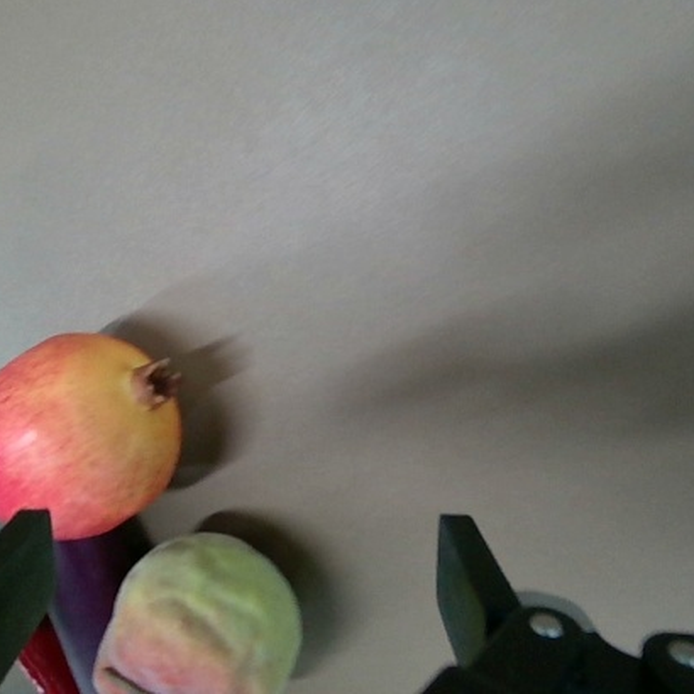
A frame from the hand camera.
Prompt: gripper right or left of the red chili pepper?
a: left
b: right
Response: b

Prompt: Would a straight-line move of 6 cm from the gripper's fingertips be too short to reach the fruit seen at <205, 622>?
a: No
b: Yes
Response: b

Prompt: Would the gripper's fingertips pass the red chili pepper on a forward move of 18 cm?
a: No
b: Yes
Response: b

